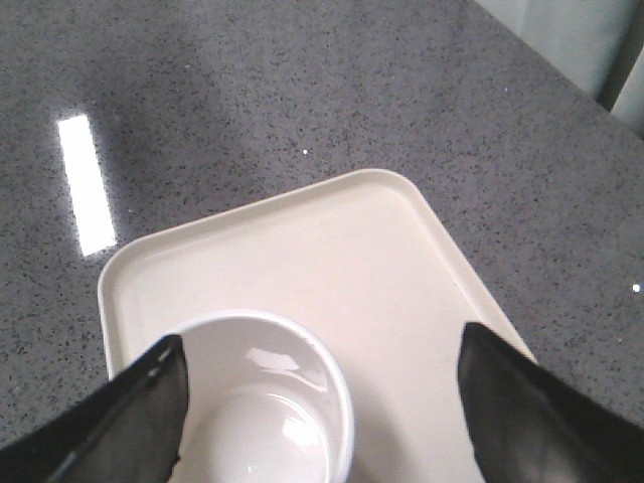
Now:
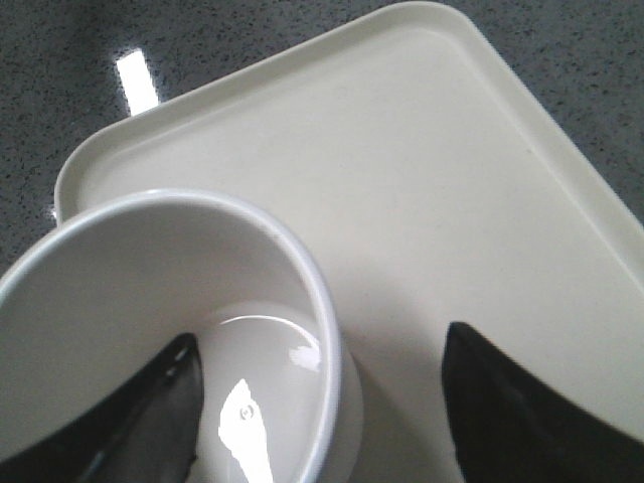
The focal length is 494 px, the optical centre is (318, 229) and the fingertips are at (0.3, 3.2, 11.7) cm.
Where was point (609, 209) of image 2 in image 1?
[503, 327]
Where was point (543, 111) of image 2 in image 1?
[464, 256]
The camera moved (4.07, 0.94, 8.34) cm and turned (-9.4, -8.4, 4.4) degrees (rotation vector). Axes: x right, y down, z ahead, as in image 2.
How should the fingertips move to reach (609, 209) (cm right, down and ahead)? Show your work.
Same point in image 1: (503, 327)
Lens distortion: small
Without the rotation = (503, 327) rotated by (9.4, 8.4, -4.4) degrees = (591, 231)
Disparity in y = 231 - 209 = 22 px
Pixels from centre = 231 - 229 = 2 px
Depth = (focal length * move down - pixels from centre * move ahead) / disparity = (494 * 0.94 - 2 * 8.34) / 22 = (464.36 - 16.68) / 22 = 447.68 / 22 = 20.3 cm
Right of the camera: about 11.8 cm
Down from the camera: about -0.8 cm
From the fingertips = (right, down, depth) - fingertips = (11.8, -0.8, 20.3) - (0.3, 3.2, 11.7) = (11.5, -4.0, 8.6) cm
Would closing now pinch that exact spot? no
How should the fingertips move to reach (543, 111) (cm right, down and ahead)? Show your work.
Same point in image 1: (464, 256)
Lens distortion: small
Without the rotation = (464, 256) rotated by (9.4, 8.4, -4.4) degrees = (547, 159)
Disparity in y = 159 - 111 = 48 px
Pixels from centre = 159 - 229 = -70 px
Depth = (focal length * move down - pixels from centre * move ahead) / disparity = (494 * 0.94 - (-70) * 8.34) / 48 = (464.36 - (-583.8)) / 48 = 1048.16 / 48 = 21.8 cm
Right of the camera = (x - centre x) * depth / focal length = (543 - 318) * 21.8 / 494 = 9.9 cm
Down from the camera = (y - centre y) * depth / focal length = (111 - 229) * 21.8 / 494 = -5.2 cm
From the fingertips = (right, down, depth) - fingertips = (9.9, -5.2, 21.8) - (0.3, 3.2, 11.7) = (9.6, -8.4, 10.1) cm
Would closing now pinch that exact spot? no
